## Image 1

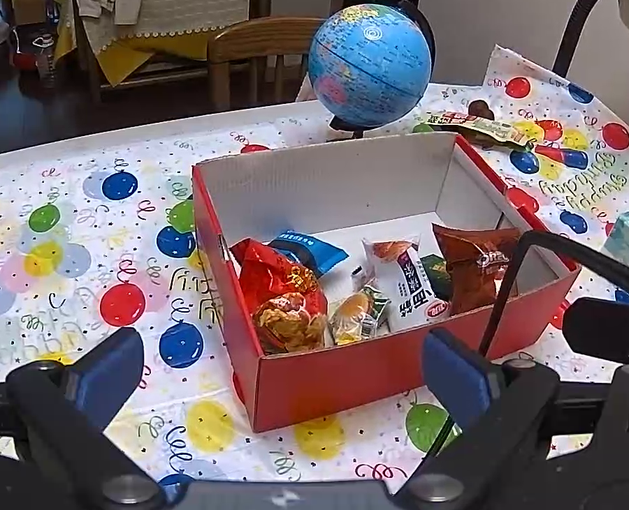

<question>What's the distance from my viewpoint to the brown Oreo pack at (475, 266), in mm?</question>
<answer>415 mm.</answer>
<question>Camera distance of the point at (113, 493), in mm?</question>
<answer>59 mm.</answer>
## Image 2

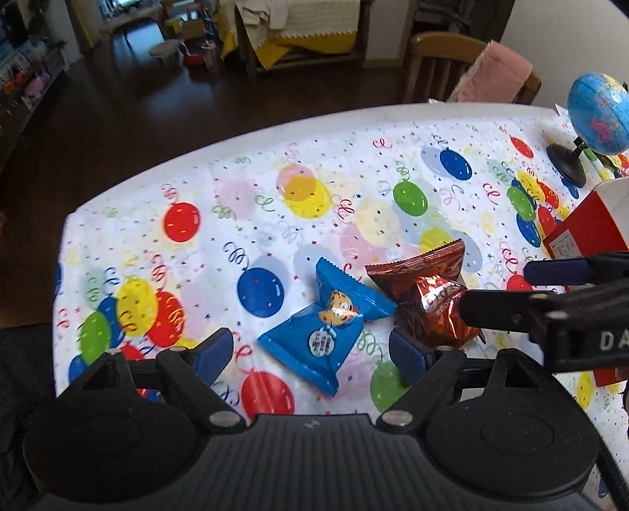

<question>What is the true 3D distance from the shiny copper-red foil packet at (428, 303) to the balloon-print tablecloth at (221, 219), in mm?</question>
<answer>198 mm.</answer>
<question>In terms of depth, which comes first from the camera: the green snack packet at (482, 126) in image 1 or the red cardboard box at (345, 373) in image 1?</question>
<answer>The red cardboard box.</answer>
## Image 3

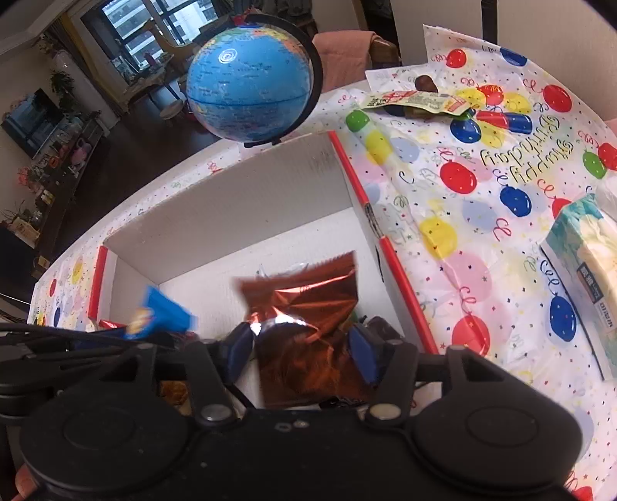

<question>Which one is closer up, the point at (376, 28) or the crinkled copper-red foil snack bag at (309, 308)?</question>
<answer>The crinkled copper-red foil snack bag at (309, 308).</answer>
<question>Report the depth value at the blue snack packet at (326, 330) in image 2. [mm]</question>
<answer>196 mm.</answer>
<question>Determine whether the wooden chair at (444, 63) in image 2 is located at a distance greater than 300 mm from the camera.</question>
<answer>Yes.</answer>
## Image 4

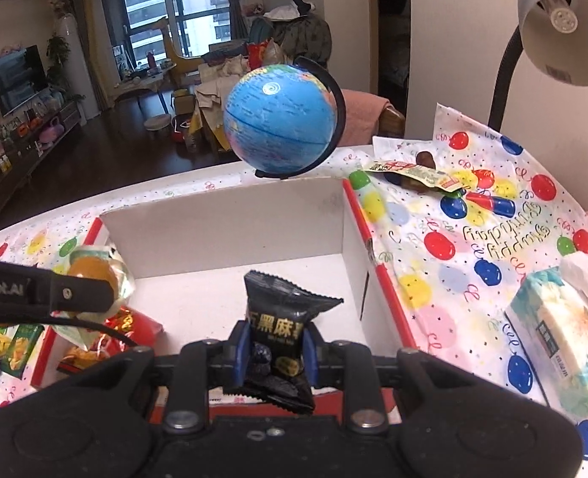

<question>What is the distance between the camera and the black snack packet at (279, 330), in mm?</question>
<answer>132 mm.</answer>
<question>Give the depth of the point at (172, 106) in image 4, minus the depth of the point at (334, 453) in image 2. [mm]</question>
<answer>3182 mm.</answer>
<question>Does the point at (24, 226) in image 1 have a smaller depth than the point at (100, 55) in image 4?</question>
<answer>Yes.</answer>
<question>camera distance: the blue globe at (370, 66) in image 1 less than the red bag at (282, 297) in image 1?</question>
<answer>No.</answer>
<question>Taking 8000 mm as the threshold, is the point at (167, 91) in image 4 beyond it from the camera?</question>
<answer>No.</answer>
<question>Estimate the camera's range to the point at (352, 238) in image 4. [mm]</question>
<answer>307 mm.</answer>
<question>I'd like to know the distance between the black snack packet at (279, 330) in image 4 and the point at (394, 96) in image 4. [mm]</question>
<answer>3349 mm.</answer>
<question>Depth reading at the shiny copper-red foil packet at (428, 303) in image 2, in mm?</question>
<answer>192 mm.</answer>
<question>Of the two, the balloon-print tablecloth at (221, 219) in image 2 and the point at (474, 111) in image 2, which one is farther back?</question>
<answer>The point at (474, 111) in image 2.</answer>
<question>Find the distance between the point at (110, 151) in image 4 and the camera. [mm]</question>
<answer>2563 mm.</answer>
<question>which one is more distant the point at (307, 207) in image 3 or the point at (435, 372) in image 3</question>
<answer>The point at (307, 207) in image 3.</answer>
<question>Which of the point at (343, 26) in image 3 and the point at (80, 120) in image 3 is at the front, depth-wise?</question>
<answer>The point at (343, 26) in image 3.</answer>
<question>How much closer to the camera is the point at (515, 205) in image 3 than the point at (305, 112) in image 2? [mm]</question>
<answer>1212 mm.</answer>
